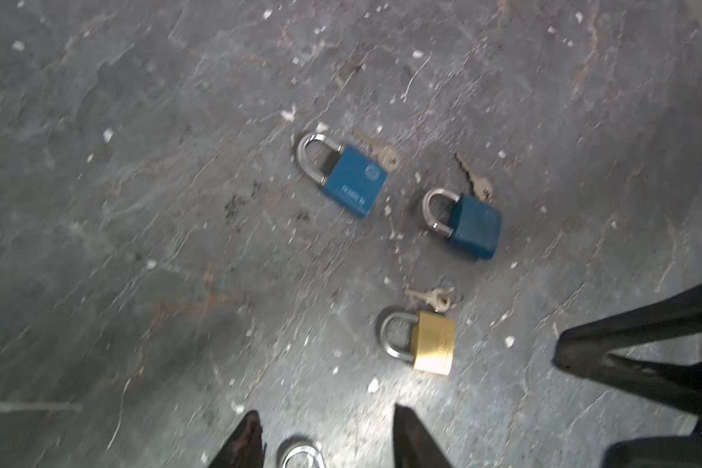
**With depth held fixed, what translation aligns the gripper with the smaller blue padlock at <472, 229>? A rough figure will do.**
Right 107 millimeters, up 4 millimeters

**With depth held fixed, what translation aligns the gripper with the larger blue padlock at <351, 186>? A rough figure will do.**
Right 18 millimeters, up 36 millimeters

**With depth held fixed, what translation aligns the gripper with the key at <385, 152>? A rough figure will do.**
Right 45 millimeters, up 50 millimeters

**Give the distance from the end effector fingertips to the brass lock at <433, 333>. A rough figure will do.**
Around 131 millimeters

**How far ahead of your fingertips is the smaller blue padlock at <472, 229>, counting only the way the gripper faces? A rough figure will do.**
Around 144 millimeters

**With 200 millimeters more along my pointing direction, would I still be short of the larger blue padlock at <351, 186>? Return a boolean.**
False

